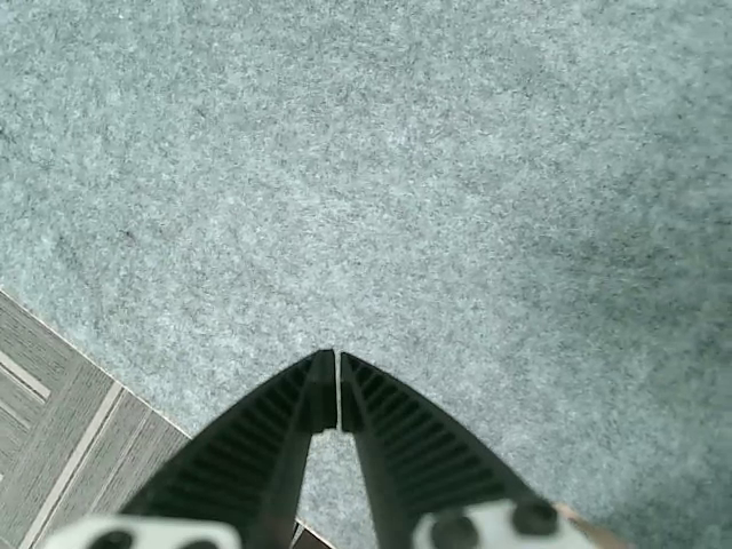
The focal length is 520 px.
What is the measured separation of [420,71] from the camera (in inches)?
8.79

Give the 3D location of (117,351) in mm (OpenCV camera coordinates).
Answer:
(-107, 37, 233)

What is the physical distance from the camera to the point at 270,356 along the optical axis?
0.226 m

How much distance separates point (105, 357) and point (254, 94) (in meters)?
0.134

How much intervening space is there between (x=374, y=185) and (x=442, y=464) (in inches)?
6.17

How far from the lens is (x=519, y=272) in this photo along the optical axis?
0.736 ft

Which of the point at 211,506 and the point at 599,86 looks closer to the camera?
the point at 211,506

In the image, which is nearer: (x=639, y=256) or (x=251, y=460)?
(x=251, y=460)

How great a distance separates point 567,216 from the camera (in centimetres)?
22.2

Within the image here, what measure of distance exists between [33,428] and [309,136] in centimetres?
51.2

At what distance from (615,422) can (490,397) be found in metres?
0.053

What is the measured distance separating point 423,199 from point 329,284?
0.183 ft

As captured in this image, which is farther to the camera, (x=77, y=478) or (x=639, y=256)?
(x=77, y=478)

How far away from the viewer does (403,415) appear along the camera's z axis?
0.107 m

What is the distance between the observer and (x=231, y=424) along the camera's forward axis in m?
0.104

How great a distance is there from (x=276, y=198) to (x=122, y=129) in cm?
7.7

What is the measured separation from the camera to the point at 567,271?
0.223 meters

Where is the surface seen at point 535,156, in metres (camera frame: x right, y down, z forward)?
(0.076, -0.048, 0.222)

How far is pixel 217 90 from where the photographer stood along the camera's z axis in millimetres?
230

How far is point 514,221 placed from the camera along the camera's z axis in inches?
8.82

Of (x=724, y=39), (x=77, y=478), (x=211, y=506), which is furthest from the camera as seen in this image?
(x=77, y=478)

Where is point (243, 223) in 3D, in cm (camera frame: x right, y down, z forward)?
(-5.1, -2.1, 23.3)

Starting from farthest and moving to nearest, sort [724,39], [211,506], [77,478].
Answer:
[77,478], [724,39], [211,506]
